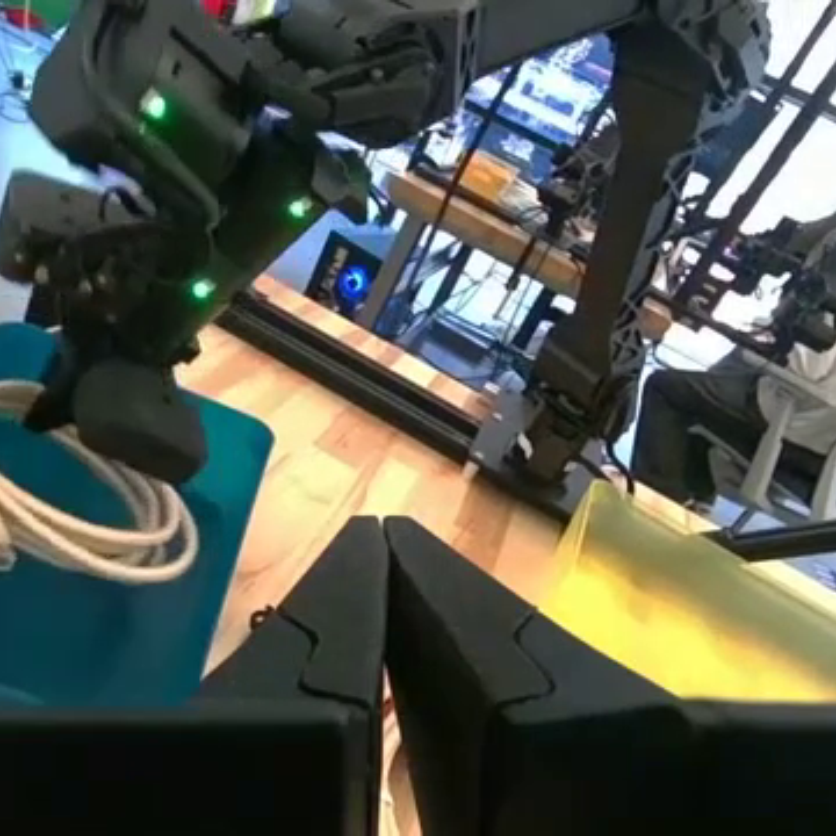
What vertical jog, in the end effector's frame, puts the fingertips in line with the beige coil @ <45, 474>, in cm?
It's 13.2 centimetres down.
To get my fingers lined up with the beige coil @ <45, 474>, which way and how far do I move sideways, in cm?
Looks like 17.9 centimetres to the left.
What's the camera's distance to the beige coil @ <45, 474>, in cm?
Maybe 46.5 centimetres.
